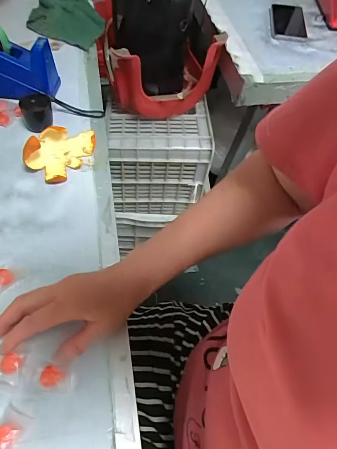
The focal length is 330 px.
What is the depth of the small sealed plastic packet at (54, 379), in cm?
34.7
